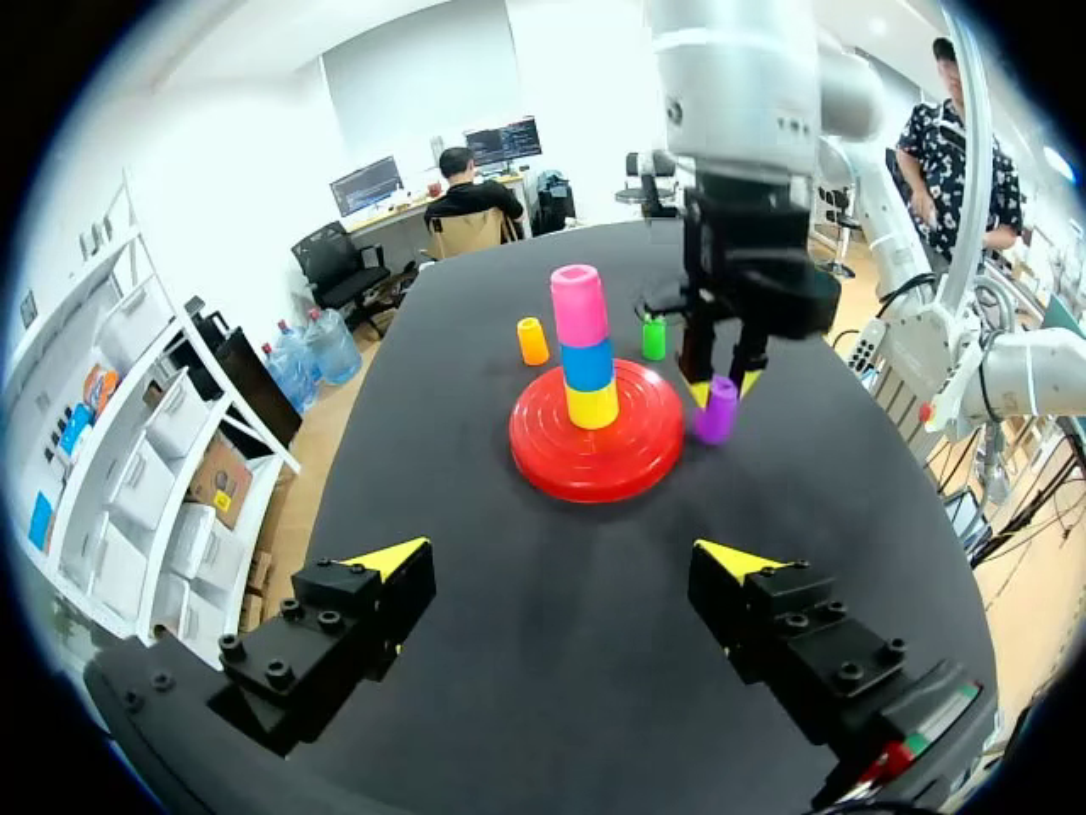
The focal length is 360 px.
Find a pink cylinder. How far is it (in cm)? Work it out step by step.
Position in the image: (579, 301)
Endpoints: (555, 309), (605, 302)
Size in pixels = √((605 − 555)² + (309 − 302)²) = 50 px
Real size ≈ 3.7 cm
Depth = focal length × real size / size in pixels = 360 × 3.7 / 50 = 26.6 cm
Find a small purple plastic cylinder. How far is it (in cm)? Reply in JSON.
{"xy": [715, 423], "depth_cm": 30.4}
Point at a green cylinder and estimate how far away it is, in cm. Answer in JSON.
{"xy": [654, 331], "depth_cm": 39.8}
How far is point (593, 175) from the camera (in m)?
2.529
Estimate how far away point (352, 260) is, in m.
2.061
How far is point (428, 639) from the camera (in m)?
0.232
